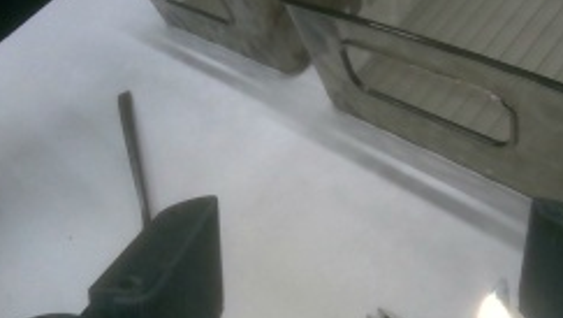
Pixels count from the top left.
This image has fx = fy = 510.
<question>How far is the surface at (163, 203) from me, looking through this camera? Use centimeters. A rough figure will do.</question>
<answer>29cm</answer>
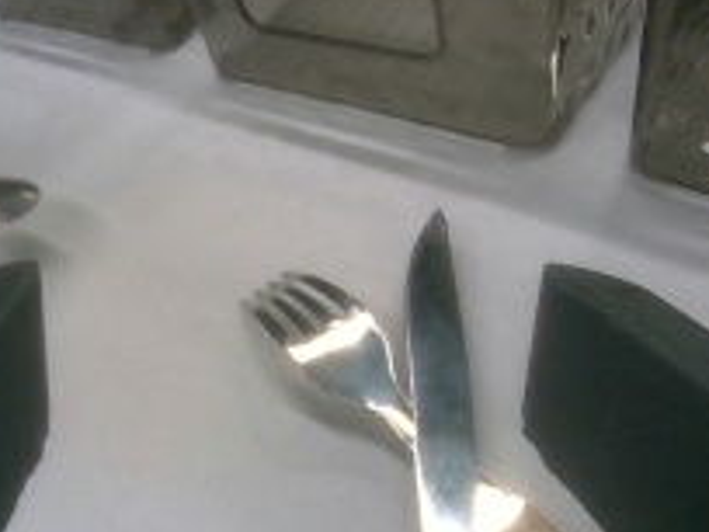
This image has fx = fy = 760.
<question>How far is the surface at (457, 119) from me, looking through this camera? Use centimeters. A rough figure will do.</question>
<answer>27cm</answer>
